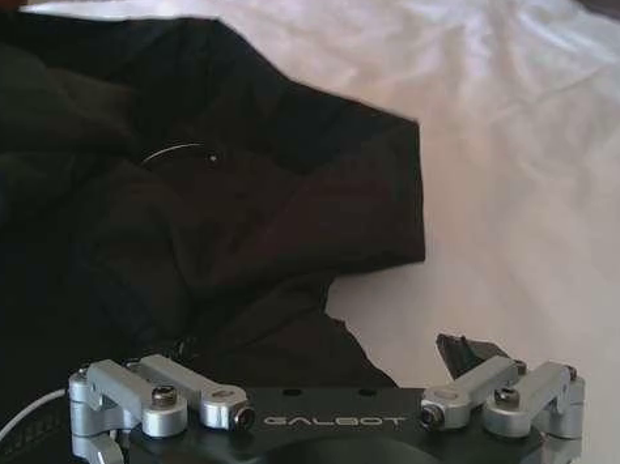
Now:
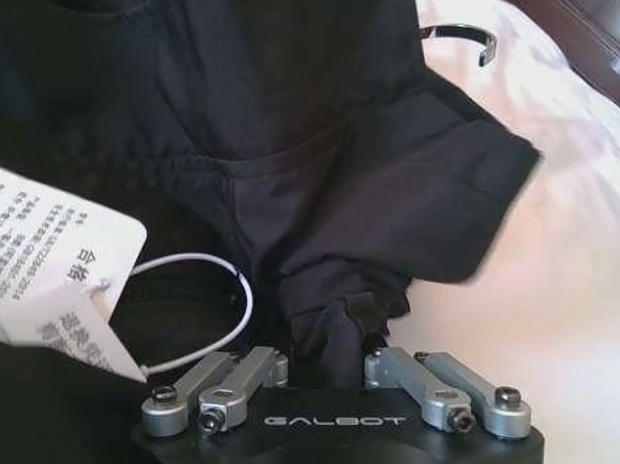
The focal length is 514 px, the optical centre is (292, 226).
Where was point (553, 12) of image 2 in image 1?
out of view
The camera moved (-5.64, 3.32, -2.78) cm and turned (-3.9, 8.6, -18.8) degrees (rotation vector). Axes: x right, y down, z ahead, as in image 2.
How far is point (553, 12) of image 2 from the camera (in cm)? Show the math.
Match in image 1: out of view, so can't triangulate
Depth by eye ≈ 253.7 cm
